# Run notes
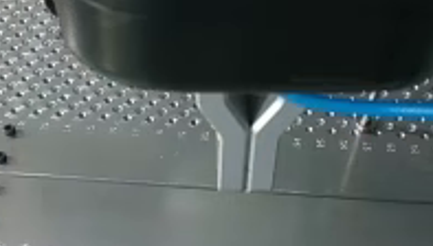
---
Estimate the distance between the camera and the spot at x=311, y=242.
20.1 in
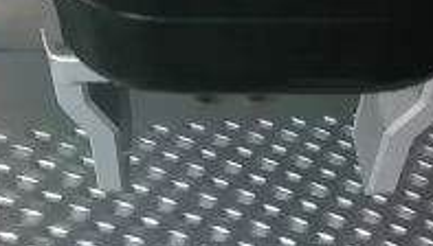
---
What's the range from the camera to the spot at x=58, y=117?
12.9 in
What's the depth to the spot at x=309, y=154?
13.7 in
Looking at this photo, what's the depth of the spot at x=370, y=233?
12.4 in
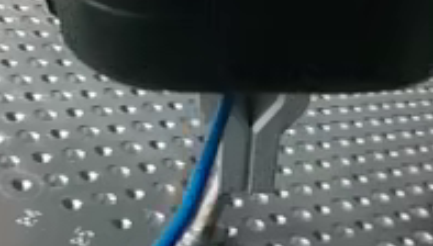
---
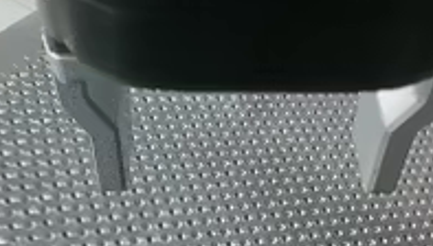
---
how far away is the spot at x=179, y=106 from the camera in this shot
28.3 in
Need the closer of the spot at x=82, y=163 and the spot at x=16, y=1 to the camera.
the spot at x=82, y=163
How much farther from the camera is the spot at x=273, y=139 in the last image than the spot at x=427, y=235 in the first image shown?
7.8 in
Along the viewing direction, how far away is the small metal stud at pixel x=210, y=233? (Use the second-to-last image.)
10.0 in
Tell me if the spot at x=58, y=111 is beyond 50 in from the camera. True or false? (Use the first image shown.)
false
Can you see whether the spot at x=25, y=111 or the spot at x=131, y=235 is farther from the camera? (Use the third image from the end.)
the spot at x=25, y=111
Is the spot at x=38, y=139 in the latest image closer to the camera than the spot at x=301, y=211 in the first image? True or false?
false
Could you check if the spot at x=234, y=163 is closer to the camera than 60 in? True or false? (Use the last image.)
true
